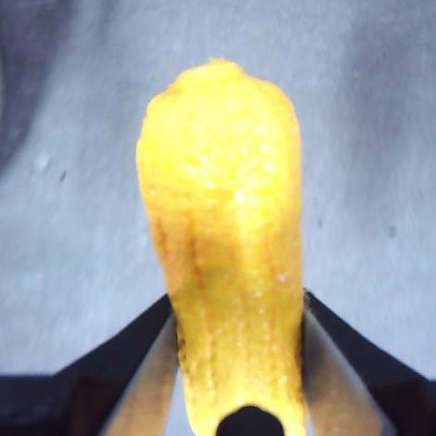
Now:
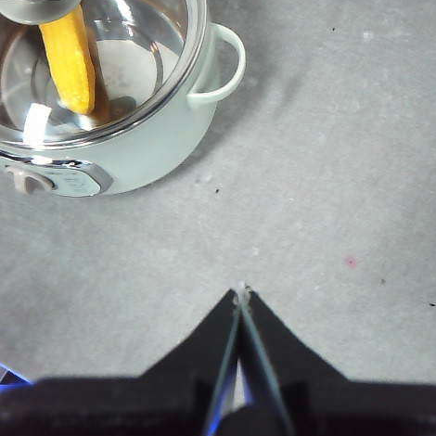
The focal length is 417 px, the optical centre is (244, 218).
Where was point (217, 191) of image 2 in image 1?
[64, 176]
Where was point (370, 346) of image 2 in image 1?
hidden
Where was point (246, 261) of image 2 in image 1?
[135, 256]
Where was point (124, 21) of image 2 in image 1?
out of view
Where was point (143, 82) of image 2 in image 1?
out of view
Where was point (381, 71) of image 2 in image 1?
out of view
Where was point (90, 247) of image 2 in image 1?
out of view
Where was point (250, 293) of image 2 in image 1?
on the gripper
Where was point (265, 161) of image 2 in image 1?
[112, 110]
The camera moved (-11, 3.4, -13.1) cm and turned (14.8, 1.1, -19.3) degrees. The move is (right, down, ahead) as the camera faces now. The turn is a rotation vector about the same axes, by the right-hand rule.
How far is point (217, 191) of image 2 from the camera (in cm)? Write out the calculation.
In image 1: (64, 176)
Lens distortion: small
With the camera's turn undone = (64, 176) rotated by (-14.8, -1.1, 19.3) degrees = (63, 224)
Parallax in x = 63 - 217 = -154 px
Pixels from centre = 63 - 244 = -181 px
Depth = (focal length × move right - pixels from centre × move ahead) / parallax = (417 × (-11) - (-181) × (-13.1)) / (-154) = (-4587 - 2371.1) / (-154) = -6958.1 / (-154) = 45.2 cm
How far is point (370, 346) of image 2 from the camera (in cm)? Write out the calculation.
In image 1: hidden, so can't triangulate
Depth ≈ 41.6 cm
